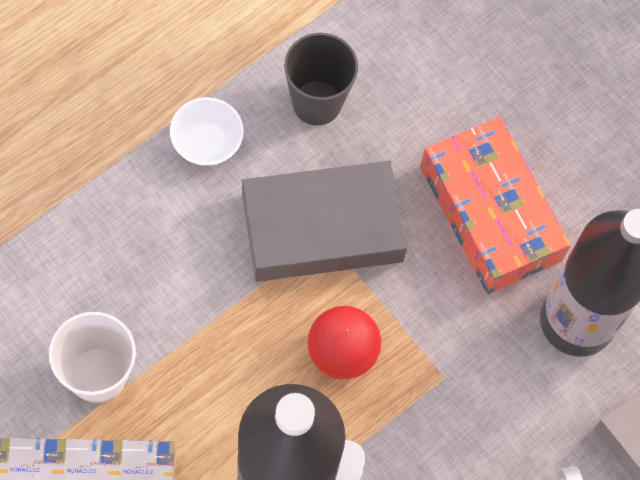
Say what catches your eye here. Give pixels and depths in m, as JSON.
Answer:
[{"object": "cup", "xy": [320, 76], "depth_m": 2.030}]

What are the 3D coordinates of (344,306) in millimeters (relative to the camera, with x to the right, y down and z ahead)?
(27, 73, 1889)

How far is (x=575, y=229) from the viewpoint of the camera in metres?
2.00

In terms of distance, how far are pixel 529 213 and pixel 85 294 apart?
1.668 ft

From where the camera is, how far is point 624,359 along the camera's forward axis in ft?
6.38

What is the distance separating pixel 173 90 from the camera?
285.2cm

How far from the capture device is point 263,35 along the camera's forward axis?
2894 millimetres

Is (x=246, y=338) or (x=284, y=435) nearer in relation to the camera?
(x=284, y=435)

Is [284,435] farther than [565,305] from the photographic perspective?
No

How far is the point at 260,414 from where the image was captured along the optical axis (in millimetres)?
1383

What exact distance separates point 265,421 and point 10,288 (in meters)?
0.65

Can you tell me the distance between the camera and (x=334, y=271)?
1.96m

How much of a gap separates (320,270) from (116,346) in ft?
0.81

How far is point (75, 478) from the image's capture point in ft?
6.00

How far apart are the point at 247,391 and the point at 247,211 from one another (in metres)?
0.20

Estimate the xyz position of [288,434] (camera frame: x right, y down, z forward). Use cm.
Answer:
(-2.5, 15.2, 134.5)

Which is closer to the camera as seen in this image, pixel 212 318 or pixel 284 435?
pixel 284 435

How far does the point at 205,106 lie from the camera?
2.00m
